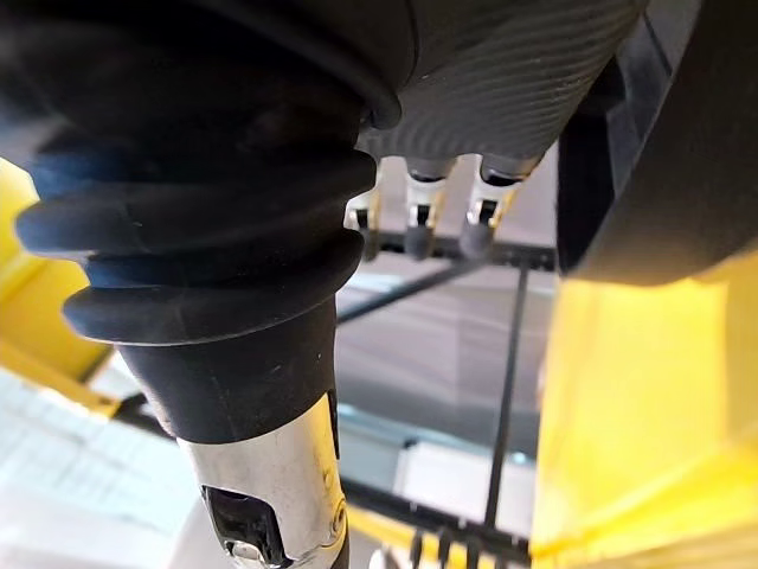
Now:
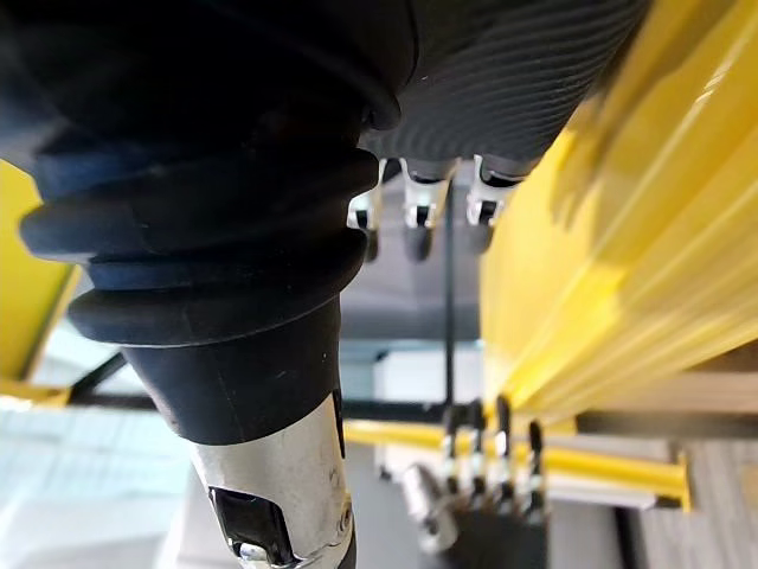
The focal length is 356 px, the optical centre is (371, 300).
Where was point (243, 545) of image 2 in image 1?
on the gripper
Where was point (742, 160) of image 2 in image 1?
out of view
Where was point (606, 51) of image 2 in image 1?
on the gripper
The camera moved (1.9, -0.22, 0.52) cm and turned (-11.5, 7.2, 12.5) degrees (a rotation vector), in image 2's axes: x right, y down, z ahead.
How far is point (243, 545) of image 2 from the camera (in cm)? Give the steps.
In image 1: it moves with the camera, so can't triangulate
Depth ≈ 9.9 cm
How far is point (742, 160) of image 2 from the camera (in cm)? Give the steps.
In image 1: out of view, so can't triangulate
Depth ≈ 6.8 cm
